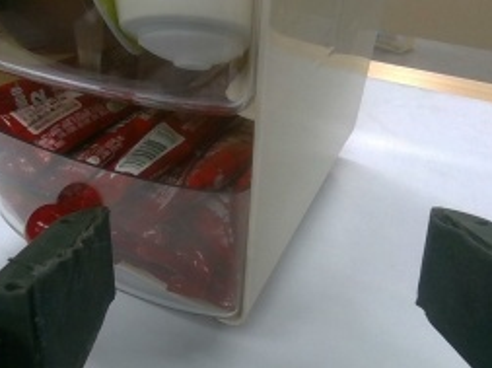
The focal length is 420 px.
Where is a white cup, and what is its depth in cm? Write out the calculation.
Location: (183, 4)
Opposite edges: (119, 18), (251, 18)
Apparent size = 251 - 119 = 132 px
Actual size ≈ 3.1 cm
Depth = focal length · actual size / apparent size = 420 · 3.1 / 132 = 9.9 cm
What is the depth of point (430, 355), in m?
0.167
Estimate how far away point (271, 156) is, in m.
0.116
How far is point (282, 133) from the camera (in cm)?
12.0
